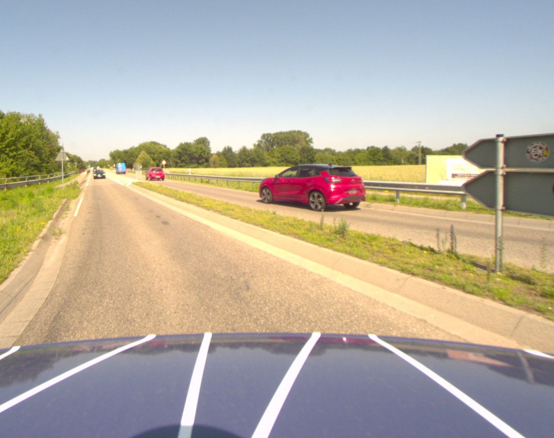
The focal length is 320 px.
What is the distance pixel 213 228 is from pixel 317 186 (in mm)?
4002

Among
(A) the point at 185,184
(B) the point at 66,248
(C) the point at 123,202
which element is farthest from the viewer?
(A) the point at 185,184

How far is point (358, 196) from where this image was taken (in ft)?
32.0

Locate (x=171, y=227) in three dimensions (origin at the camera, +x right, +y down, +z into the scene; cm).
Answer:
(-292, 26, 845)

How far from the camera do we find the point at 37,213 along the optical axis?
30.9ft

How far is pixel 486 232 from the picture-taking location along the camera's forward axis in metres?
8.87

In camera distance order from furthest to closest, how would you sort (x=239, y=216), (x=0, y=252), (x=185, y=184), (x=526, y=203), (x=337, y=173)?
(x=185, y=184) > (x=337, y=173) > (x=239, y=216) > (x=0, y=252) > (x=526, y=203)

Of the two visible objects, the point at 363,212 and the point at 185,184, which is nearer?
the point at 363,212

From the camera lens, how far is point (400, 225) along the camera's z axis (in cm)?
961

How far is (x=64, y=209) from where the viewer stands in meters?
11.4

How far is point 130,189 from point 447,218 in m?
18.8

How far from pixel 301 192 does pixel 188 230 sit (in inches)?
178

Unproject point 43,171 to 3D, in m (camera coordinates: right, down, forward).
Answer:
(-26.47, -5.04, 31.30)

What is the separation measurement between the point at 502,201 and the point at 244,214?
6572 mm

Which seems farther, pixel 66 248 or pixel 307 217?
pixel 307 217

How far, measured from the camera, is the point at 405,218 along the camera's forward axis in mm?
11001

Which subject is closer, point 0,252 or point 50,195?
point 0,252

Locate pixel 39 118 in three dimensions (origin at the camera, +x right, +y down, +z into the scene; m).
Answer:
(-36.67, -14.98, 41.40)

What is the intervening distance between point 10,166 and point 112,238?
25.4m

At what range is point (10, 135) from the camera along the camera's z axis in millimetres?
27450

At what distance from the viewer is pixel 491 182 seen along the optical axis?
4.34m

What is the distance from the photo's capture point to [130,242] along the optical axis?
684cm

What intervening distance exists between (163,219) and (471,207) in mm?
7940
